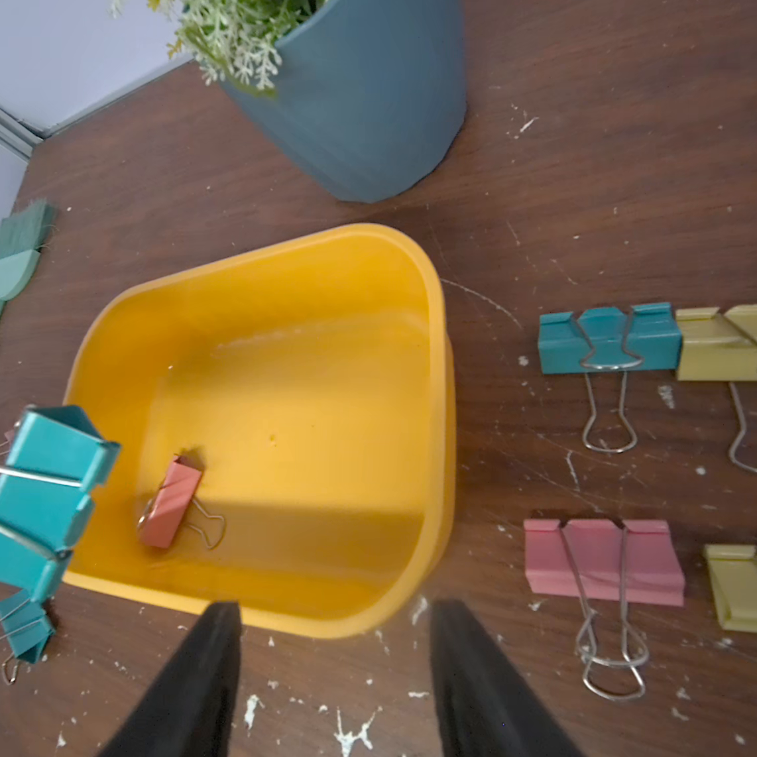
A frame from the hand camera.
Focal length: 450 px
How far is the teal binder clip at pixel [42, 498] in front of your fingers, counting only the direction they point? Answer in cm. Reply in plain English. Answer: The teal binder clip at pixel [42, 498] lies ahead of the gripper tips, along the gripper axis, by 4.1 cm.
How far do the fingertips need to slide left or right to match up with the teal binder clip at pixel [42, 498]? Answer in cm. Reply in plain English. Answer: The left-right offset of the teal binder clip at pixel [42, 498] with respect to the end effector is 8.4 cm left.
